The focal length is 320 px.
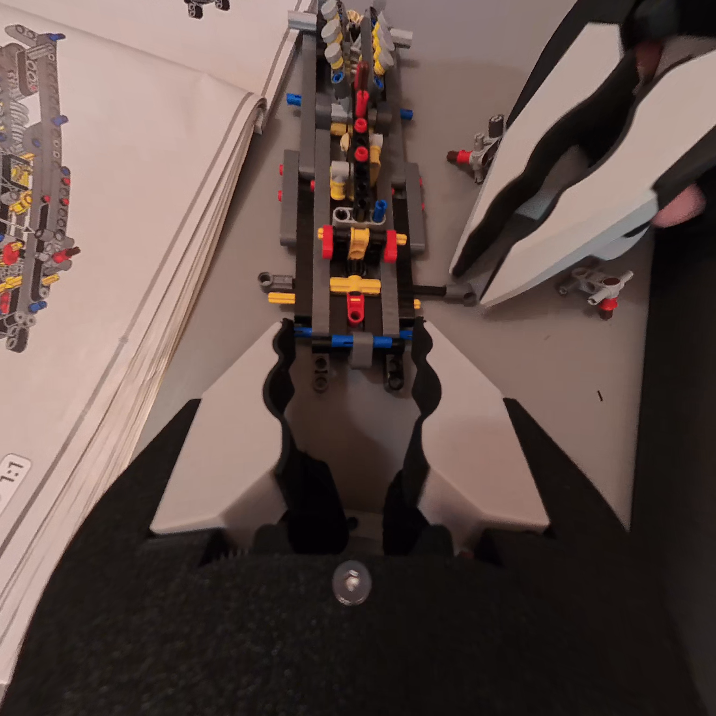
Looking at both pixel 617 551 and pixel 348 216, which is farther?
pixel 348 216

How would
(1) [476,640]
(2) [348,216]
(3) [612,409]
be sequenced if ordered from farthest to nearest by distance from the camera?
1. (3) [612,409]
2. (2) [348,216]
3. (1) [476,640]

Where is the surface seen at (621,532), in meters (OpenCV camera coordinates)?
(0.050, 0.033, 0.060)

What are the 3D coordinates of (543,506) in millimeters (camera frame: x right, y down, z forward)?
(38, 30, 65)

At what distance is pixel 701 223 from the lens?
17.4 centimetres

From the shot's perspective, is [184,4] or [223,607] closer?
[223,607]

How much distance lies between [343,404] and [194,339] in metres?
0.075

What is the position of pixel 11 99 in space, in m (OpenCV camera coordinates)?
(-0.159, -0.118, 0.146)

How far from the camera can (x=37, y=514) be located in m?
0.121

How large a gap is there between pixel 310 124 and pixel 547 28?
20.0cm

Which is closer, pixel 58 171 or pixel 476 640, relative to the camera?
pixel 476 640

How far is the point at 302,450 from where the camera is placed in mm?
139

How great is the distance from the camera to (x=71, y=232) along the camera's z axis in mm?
145

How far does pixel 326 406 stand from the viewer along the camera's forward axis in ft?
0.473

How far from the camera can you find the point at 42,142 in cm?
14.8

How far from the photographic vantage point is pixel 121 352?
5.45 inches

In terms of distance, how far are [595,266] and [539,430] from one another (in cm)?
13.6

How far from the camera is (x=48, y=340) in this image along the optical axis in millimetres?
136

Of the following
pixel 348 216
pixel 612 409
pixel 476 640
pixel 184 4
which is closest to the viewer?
pixel 476 640

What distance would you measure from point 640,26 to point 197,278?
0.645 ft

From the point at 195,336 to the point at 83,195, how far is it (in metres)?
0.085

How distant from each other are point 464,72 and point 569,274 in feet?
0.489

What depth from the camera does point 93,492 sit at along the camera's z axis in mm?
125
